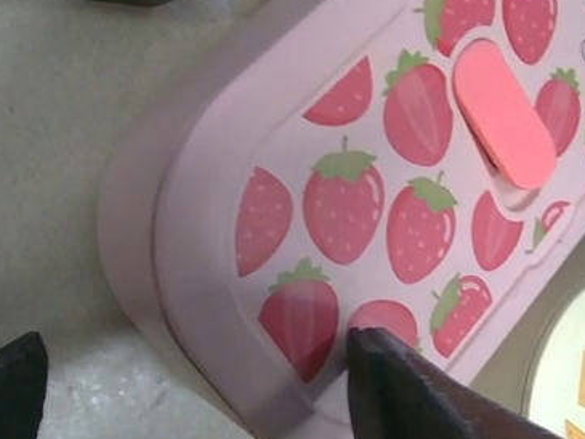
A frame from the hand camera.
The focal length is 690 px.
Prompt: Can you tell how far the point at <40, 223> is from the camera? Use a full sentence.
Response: Along the camera's viewing axis, the point at <40, 223> is 16.1 cm out.

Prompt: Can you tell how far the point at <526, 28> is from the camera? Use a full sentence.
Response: Along the camera's viewing axis, the point at <526, 28> is 17.3 cm out.

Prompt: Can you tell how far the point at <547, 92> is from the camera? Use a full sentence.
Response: Along the camera's viewing axis, the point at <547, 92> is 18.0 cm out.

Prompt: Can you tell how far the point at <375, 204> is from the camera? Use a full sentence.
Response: Along the camera's viewing axis, the point at <375, 204> is 15.2 cm out.

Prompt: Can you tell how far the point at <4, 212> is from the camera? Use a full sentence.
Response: Along the camera's viewing axis, the point at <4, 212> is 15.6 cm out.

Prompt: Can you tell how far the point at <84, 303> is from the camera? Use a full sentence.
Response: Along the camera's viewing axis, the point at <84, 303> is 16.9 cm out.

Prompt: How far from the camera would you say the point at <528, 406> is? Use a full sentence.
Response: Along the camera's viewing axis, the point at <528, 406> is 19.6 cm out.

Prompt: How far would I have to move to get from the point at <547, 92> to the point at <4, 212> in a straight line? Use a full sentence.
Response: The distance from the point at <547, 92> to the point at <4, 212> is 13.8 cm.

